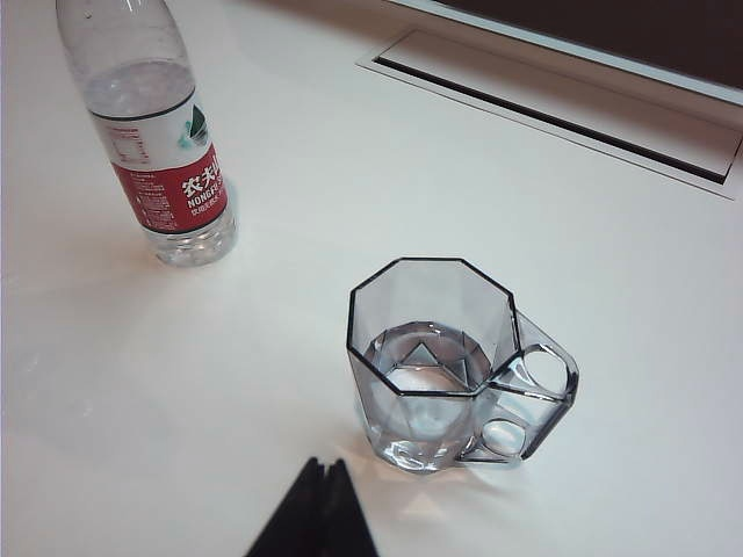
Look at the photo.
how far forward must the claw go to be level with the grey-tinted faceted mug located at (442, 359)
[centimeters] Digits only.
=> 17.7
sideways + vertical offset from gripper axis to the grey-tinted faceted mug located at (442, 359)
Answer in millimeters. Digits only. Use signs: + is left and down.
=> -43, 121
